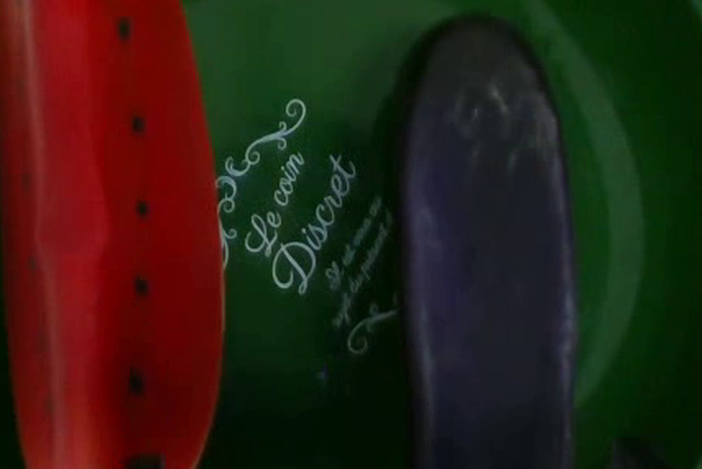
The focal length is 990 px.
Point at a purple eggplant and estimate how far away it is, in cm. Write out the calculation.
Location: (490, 326)
Edges: (406, 326), (574, 321)
Span in the image = √((574 − 406)² + (326 − 321)²) = 168 px
True span ≈ 3.7 cm
Depth = focal length × true span / span in the image = 990 × 3.7 / 168 = 21.8 cm
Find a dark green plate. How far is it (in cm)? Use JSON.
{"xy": [300, 94], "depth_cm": 27.1}
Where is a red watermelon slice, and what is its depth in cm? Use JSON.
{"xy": [102, 244], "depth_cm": 20.0}
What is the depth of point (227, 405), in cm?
27.1
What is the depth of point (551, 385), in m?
0.224
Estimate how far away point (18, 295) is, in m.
0.225
